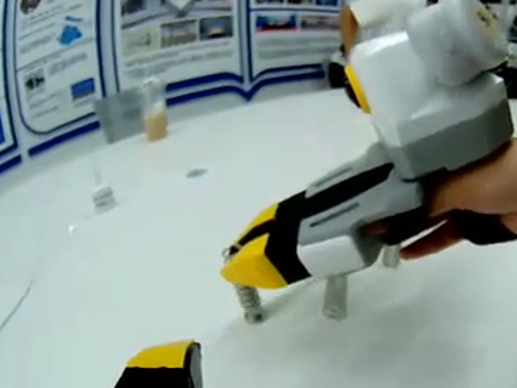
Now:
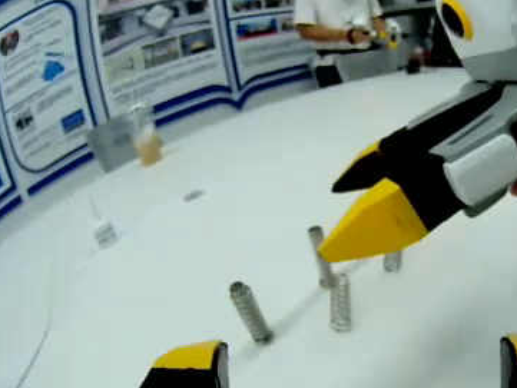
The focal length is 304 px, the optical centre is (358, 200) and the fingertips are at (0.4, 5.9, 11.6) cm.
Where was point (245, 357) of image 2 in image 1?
[233, 334]
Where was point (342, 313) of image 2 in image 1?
[336, 300]
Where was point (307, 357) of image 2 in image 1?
[297, 339]
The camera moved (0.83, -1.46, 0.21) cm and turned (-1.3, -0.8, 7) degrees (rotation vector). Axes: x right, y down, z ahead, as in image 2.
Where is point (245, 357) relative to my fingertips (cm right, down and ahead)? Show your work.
Match in image 1: (233, 334)
Lens distortion: too large to triangulate
Depth by eye ≈ 19.6 cm
Right of the camera ≈ -8.5 cm
Down from the camera ≈ 11.8 cm
Offset = (right, down, depth) - fingertips = (-8.5, 11.8, 19.6) - (0.4, 5.9, 11.6) = (-8.9, 5.9, 8.0) cm
Between the fingers? no
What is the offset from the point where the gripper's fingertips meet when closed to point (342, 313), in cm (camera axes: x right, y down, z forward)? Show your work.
Match in image 1: (336, 300)
Lens distortion: too large to triangulate
Depth by eye ≈ 22.3 cm
Right of the camera ≈ -1.3 cm
Down from the camera ≈ 8.7 cm
Offset = (right, down, depth) - fingertips = (-1.3, 8.7, 22.3) - (0.4, 5.9, 11.6) = (-1.7, 2.8, 10.7) cm
Between the fingers? no
